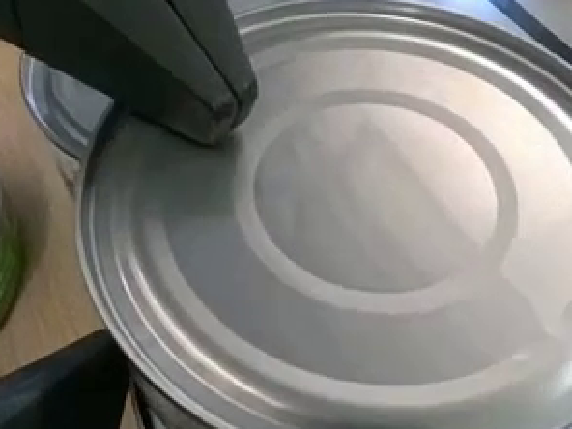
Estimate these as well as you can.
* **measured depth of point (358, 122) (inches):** 4.4
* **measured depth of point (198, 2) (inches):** 4.1
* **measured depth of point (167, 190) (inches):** 4.1
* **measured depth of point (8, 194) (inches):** 7.0
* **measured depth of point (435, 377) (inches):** 3.4
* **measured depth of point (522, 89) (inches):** 4.5
